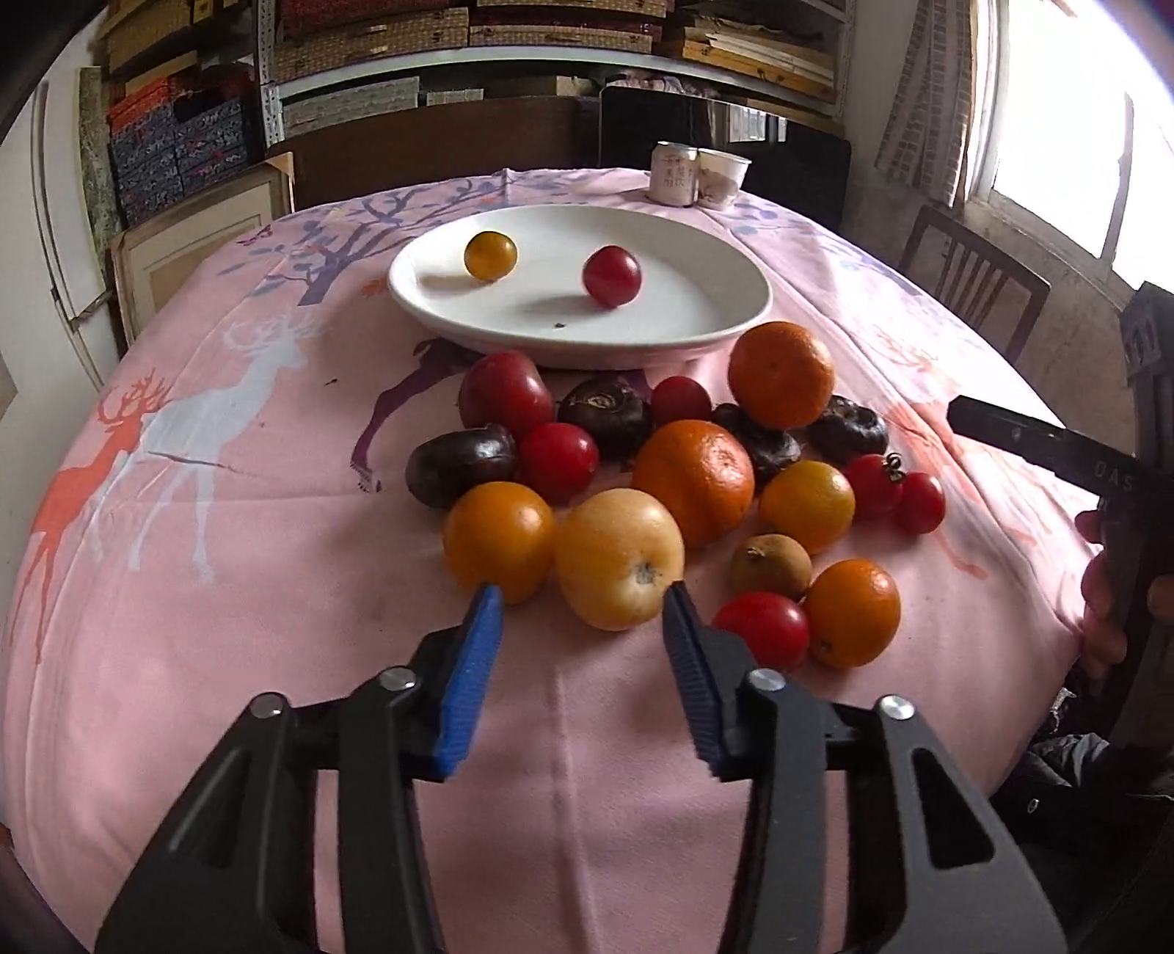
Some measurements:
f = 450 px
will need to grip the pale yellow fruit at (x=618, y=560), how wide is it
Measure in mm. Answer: 40 mm
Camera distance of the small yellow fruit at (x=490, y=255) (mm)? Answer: 281 mm
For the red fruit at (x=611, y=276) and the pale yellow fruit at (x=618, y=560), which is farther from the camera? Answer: The red fruit
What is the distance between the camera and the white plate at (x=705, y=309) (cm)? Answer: 28.8 cm
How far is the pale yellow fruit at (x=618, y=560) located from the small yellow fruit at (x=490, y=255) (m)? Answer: 0.248 m
